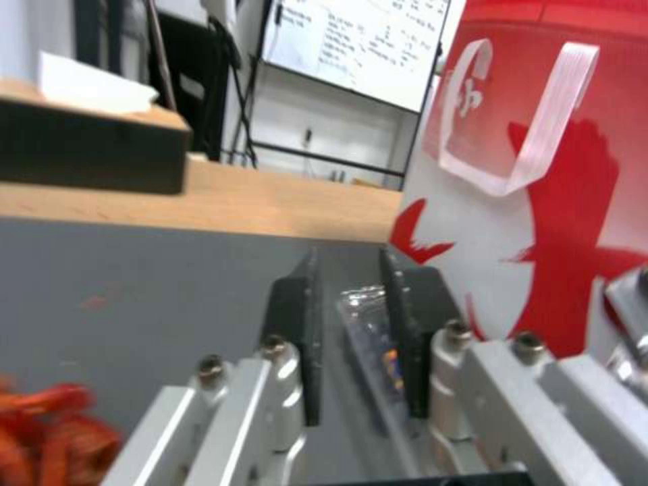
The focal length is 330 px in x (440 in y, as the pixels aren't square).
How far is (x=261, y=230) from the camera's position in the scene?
0.484 m

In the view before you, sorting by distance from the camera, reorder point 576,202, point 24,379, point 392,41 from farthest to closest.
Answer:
point 392,41
point 576,202
point 24,379

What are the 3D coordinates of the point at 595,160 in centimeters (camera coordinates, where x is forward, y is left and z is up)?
(26.8, -22.2, 5.3)

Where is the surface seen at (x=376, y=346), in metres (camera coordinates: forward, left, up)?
(0.340, -0.054, -0.078)

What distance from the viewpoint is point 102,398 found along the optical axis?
22.6cm

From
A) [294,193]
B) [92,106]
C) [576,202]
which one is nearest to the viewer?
[576,202]

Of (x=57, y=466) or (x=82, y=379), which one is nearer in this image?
(x=57, y=466)

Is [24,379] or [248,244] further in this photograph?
[248,244]

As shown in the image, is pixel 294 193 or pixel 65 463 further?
pixel 294 193

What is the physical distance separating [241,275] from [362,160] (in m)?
3.138

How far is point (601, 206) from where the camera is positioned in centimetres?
26.7

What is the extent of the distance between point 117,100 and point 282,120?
98.06 inches

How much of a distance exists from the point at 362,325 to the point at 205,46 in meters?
2.269

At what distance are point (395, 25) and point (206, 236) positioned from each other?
2.626 meters

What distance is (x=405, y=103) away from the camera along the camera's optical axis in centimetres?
297.0

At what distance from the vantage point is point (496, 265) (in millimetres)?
343

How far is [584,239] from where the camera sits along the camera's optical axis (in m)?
0.277

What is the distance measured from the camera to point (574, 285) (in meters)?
0.285

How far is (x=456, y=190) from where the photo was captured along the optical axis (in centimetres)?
38.9

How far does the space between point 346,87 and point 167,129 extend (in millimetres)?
2373

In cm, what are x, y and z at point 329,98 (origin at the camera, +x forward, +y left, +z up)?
(295.8, -4.3, 99.5)

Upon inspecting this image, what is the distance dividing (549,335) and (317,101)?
111.02 inches

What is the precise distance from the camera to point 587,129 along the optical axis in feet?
0.885
